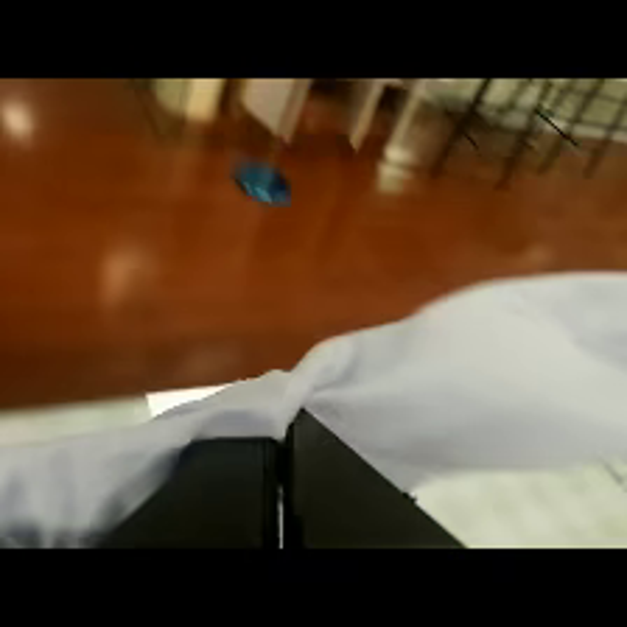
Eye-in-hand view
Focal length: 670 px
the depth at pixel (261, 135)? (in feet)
5
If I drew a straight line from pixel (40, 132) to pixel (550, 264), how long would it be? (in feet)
3
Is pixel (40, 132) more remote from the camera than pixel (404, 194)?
No
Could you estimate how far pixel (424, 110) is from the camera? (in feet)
6
